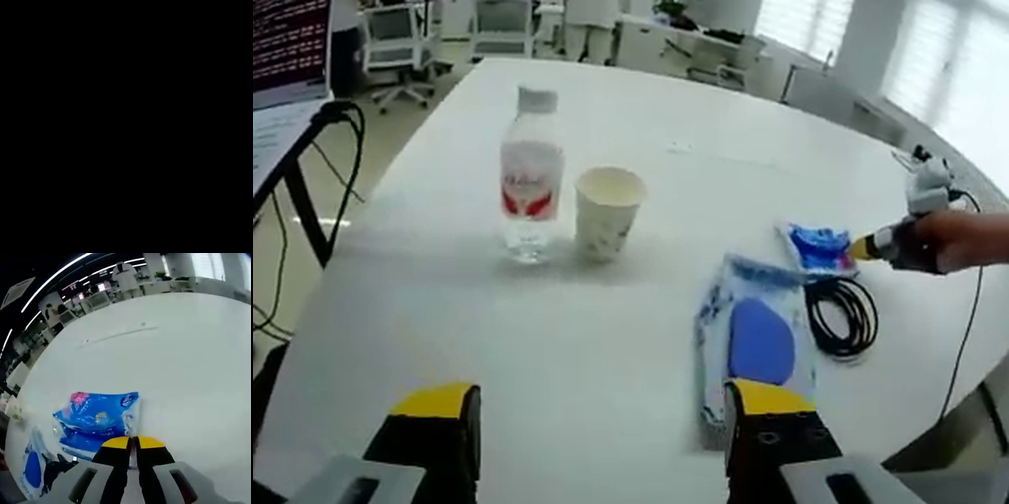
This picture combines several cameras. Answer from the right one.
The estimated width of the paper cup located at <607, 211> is 6 centimeters.
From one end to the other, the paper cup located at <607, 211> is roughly 10 centimeters.
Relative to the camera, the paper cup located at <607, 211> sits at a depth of 32 centimeters.
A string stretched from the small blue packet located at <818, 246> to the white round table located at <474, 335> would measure 45 centimeters.
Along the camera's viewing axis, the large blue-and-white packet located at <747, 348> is 30 centimeters out.
